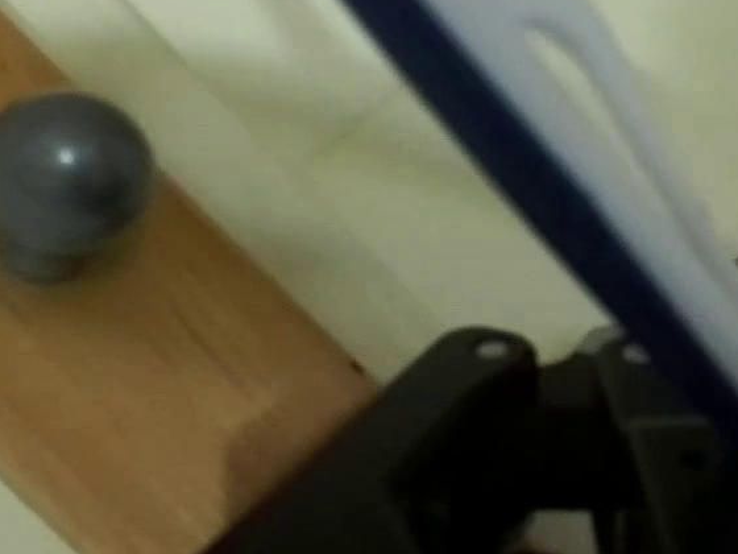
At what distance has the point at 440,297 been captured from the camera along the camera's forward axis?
0.21 m

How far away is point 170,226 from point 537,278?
0.10 meters

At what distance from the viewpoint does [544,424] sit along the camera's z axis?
0.404 ft

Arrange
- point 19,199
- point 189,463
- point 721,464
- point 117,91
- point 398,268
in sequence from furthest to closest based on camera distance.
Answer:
1. point 398,268
2. point 117,91
3. point 189,463
4. point 19,199
5. point 721,464

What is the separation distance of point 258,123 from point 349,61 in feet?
0.10

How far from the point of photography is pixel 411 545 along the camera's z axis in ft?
0.31

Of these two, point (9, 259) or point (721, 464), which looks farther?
point (9, 259)

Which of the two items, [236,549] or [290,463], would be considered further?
[290,463]

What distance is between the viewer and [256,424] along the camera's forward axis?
0.14 meters

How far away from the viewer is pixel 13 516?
144 millimetres

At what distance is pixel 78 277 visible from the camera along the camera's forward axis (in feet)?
0.48

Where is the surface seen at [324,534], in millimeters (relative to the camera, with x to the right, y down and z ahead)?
(-4, 25, 97)

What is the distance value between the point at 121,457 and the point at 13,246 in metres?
0.03

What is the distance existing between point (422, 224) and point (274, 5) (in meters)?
0.06

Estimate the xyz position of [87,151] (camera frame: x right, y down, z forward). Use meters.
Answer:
(-0.033, -0.015, 0.121)

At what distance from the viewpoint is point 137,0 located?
21.5cm

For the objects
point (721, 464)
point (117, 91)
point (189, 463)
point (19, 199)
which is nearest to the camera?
point (721, 464)

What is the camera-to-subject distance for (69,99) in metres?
0.12

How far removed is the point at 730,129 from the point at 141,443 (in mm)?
207

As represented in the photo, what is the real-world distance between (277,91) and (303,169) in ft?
0.07

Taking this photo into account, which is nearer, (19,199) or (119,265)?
(19,199)

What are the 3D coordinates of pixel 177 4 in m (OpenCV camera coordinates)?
(-0.041, -0.060, 0.219)

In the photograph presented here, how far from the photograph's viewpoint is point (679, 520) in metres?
0.09
